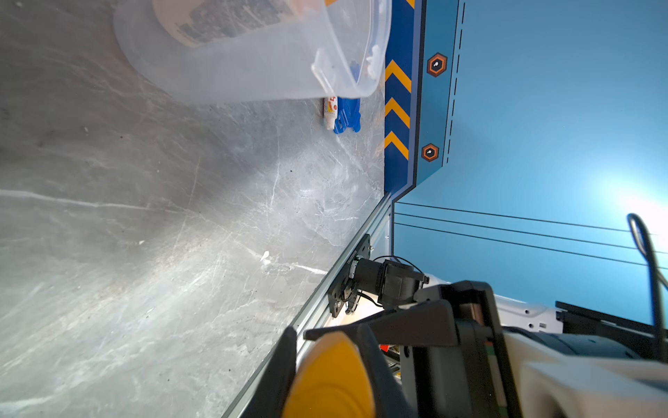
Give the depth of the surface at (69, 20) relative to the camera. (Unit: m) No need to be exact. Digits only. 0.12
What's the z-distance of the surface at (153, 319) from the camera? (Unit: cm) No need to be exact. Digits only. 17
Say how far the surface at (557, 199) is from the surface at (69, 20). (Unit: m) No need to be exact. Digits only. 0.80
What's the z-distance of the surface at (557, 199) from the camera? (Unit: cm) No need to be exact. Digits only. 55
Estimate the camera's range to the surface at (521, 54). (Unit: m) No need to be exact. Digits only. 0.48
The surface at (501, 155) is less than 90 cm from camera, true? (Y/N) Y
